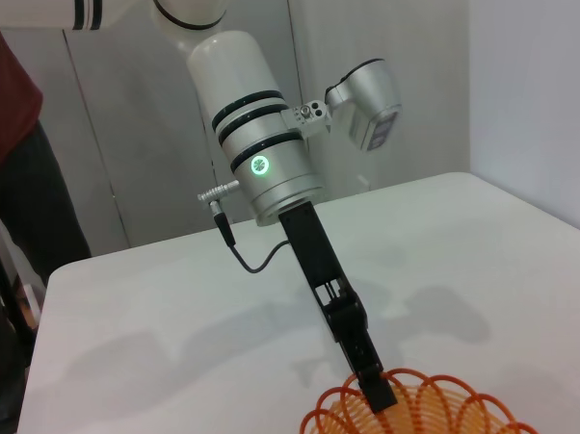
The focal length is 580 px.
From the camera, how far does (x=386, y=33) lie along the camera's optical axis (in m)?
1.179

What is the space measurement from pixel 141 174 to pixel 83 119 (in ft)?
0.902

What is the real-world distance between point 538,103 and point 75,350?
59.3cm

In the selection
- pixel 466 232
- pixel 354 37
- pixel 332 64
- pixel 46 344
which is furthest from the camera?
pixel 332 64

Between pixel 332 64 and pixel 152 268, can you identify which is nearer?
pixel 152 268

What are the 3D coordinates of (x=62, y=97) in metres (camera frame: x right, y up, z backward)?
(-0.784, 0.412, -2.043)

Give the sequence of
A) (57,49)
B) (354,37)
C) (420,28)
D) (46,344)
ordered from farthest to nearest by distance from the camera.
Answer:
(57,49), (354,37), (420,28), (46,344)

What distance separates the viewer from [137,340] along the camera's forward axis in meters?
0.581

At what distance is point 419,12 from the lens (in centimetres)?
101.8

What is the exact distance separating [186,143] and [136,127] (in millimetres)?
183

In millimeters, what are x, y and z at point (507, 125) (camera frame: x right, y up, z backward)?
(292, 123, -785)

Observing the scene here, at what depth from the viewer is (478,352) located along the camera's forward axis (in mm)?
506

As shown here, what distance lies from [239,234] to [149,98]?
4.669 feet

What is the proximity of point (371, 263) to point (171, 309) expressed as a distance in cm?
22.9

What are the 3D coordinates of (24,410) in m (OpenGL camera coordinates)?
(-0.226, -0.165, -0.506)

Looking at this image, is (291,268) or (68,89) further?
(68,89)

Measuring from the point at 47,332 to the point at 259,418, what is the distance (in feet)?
0.903

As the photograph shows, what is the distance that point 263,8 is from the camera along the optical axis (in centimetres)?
196.2

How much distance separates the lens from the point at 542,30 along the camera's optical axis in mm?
672

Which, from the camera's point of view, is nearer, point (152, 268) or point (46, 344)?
point (46, 344)

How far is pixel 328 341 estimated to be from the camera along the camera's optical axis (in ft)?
1.787

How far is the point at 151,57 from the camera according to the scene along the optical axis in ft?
6.565

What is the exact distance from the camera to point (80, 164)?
2.160 metres
